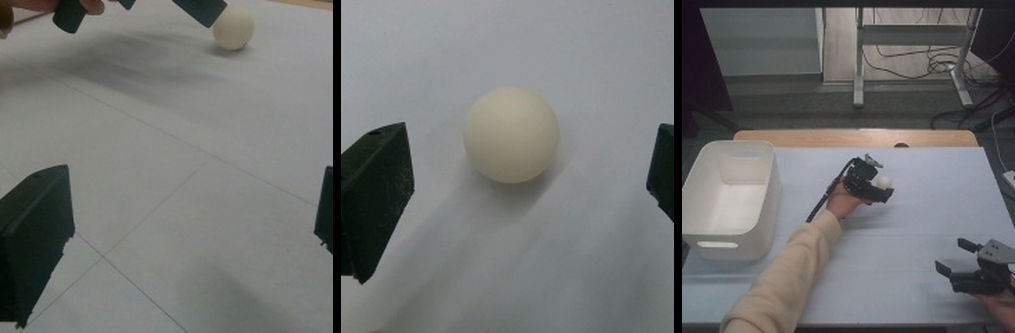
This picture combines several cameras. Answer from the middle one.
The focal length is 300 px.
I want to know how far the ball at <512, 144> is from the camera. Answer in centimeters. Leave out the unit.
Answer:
11.1
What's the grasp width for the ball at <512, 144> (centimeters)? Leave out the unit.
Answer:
3.8
